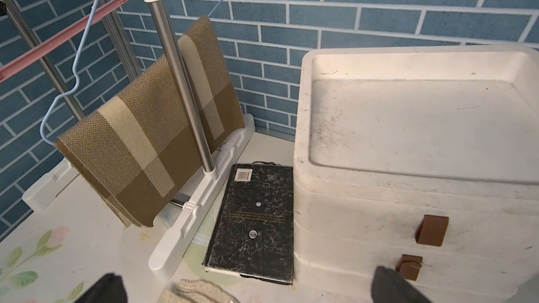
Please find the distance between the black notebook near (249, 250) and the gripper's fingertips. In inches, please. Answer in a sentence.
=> Distance from the claw tips to the black notebook near (249, 250) is estimated at 15.4 inches.
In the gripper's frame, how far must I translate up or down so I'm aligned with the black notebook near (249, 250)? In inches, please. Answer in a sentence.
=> The up/down offset of the black notebook near (249, 250) from the tool axis, in the gripper's own frame, is 11.5 inches down.
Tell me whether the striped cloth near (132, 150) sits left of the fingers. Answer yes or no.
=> yes
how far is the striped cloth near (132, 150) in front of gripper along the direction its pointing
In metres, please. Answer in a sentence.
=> Depth-wise, along the approach, the striped cloth near (132, 150) lies in front of the fingers by 0.258 metres.
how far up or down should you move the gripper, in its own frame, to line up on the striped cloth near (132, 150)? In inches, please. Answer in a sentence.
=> For the arm to point straight at the striped cloth near (132, 150), its up/down shift in the gripper frame is 4.0 inches down.
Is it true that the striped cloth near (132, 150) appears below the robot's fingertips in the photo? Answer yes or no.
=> No.
